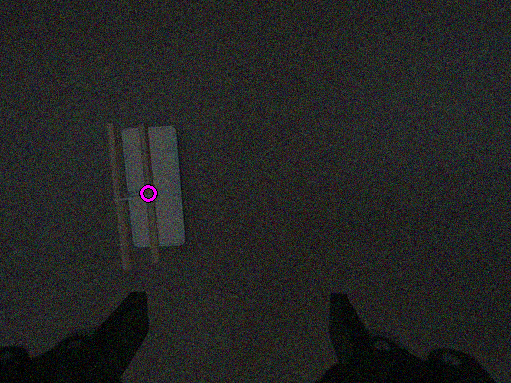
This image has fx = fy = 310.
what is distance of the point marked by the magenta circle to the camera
Maybe 20.7 in.
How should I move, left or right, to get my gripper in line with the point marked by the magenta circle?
Hmm, left.
